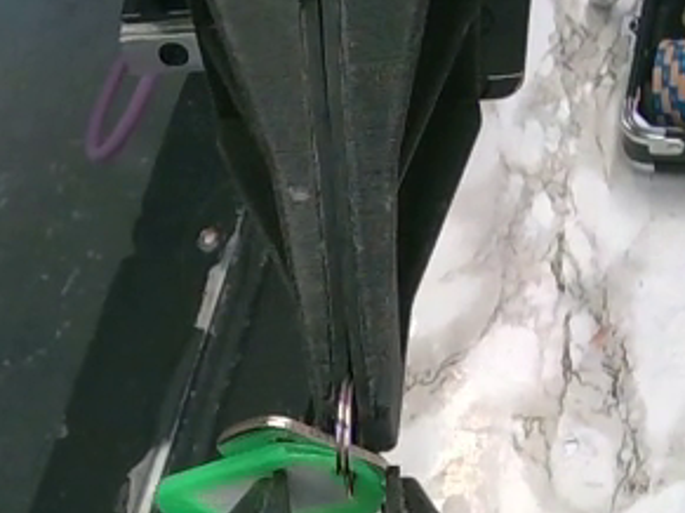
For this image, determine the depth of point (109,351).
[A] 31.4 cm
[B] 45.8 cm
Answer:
[B]
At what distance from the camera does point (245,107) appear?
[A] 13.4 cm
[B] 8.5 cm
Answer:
[A]
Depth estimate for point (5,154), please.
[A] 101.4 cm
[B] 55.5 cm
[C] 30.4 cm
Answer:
[B]
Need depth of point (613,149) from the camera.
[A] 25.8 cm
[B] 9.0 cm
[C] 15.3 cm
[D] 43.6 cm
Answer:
[D]
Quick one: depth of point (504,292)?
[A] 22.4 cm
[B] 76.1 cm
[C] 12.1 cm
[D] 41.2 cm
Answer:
[D]
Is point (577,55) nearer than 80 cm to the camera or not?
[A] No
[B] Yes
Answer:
[B]
